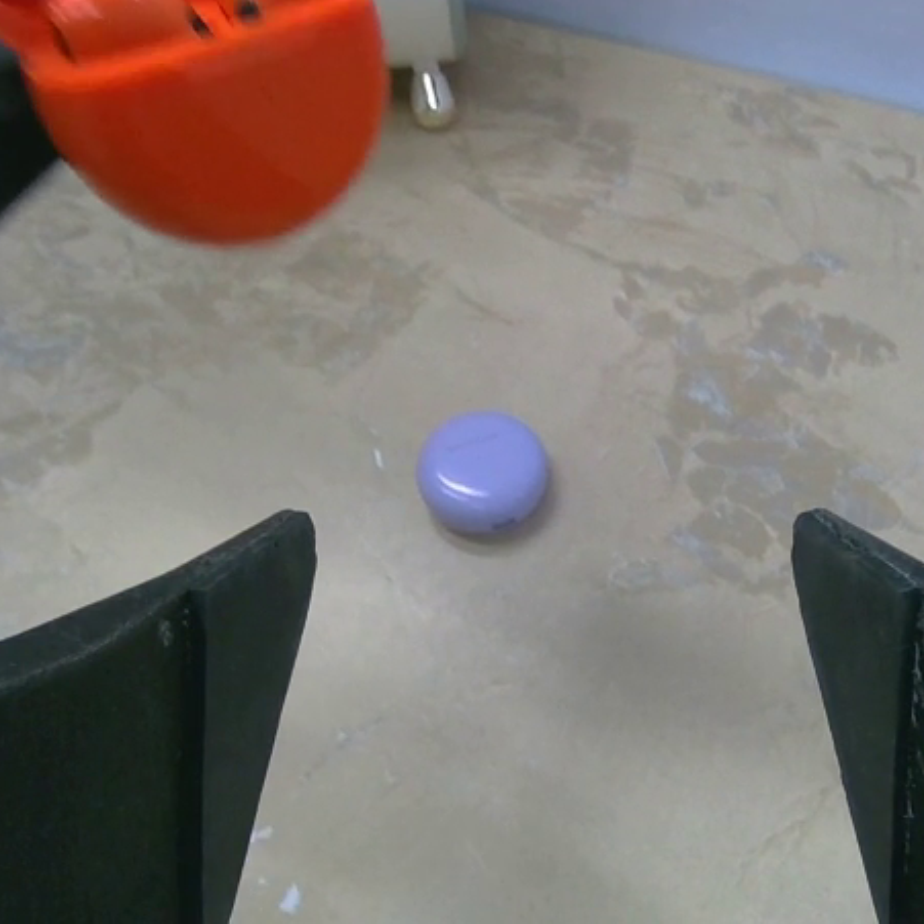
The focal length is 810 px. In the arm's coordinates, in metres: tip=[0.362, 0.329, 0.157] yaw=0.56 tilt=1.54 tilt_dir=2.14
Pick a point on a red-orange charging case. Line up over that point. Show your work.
Red-orange charging case: at (228, 136)
Where the gripper would land: (569, 752)
Offset right in the picture ≈ -0.042 m
Offset up in the picture ≈ 0.020 m
Picture right, in the arm's axes = (cos(yaw), sin(yaw)) = (cos(0.56), sin(0.56)) = (0.847, 0.531)
Picture up, in the arm's axes = (-sin(yaw), cos(yaw)) = (-0.531, 0.847)
Move = offset right × picture right + offset up × picture up = -0.042 × (0.847, 0.531) + 0.020 × (-0.531, 0.847) = (-0.046, -0.005) m
New position = tip + move = (0.362, 0.329) + (-0.046, -0.005) = (0.316, 0.324) m
Distance to move = √((-0.046)² + (-0.005)²) = 0.046 m
Lined up to begin with (within 0.02 m)? 0.046 ≥ 0.02, so no
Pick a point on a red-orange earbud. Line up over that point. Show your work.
Red-orange earbud: at (105, 7)
Where the gripper would land: (569, 752)
Offset right in the picture ≈ -0.052 m
Offset up in the picture ≈ 0.024 m
Picture right, in the arm's axes = (cos(yaw), sin(yaw)) = (cos(0.56), sin(0.56)) = (0.847, 0.531)
Picture up, in the arm's axes = (-sin(yaw), cos(yaw)) = (-0.531, 0.847)
Move = offset right × picture right + offset up × picture up = -0.052 × (0.847, 0.531) + 0.024 × (-0.531, 0.847) = (-0.057, -0.007) m
New position = tip + move = (0.362, 0.329) + (-0.057, -0.007) = (0.305, 0.322) m
Distance to move = √((-0.057)² + (-0.007)²) = 0.057 m
Lined up to begin with (within 0.02 m)? 0.057 ≥ 0.02, so no
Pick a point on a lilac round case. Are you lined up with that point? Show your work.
Lilac round case: at (484, 464)
Where the gripper would land: (569, 752)
Offset right in the picture ≈ -0.031 m
Offset up in the picture ≈ 0.097 m
Picture right, in the arm's axes = (cos(yaw), sin(yaw)) = (cos(0.56), sin(0.56)) = (0.847, 0.531)
Picture up, in the arm's axes = (-sin(yaw), cos(yaw)) = (-0.531, 0.847)
Move = offset right × picture right + offset up × picture up = -0.031 × (0.847, 0.531) + 0.097 × (-0.531, 0.847) = (-0.078, 0.066) m
New position = tip + move = (0.362, 0.329) + (-0.078, 0.066) = (0.284, 0.395) m
Distance to move = √((-0.078)² + 0.066²) = 0.102 m
Lined up (within 0.02 m)? 0.102 ≥ 0.02, so no
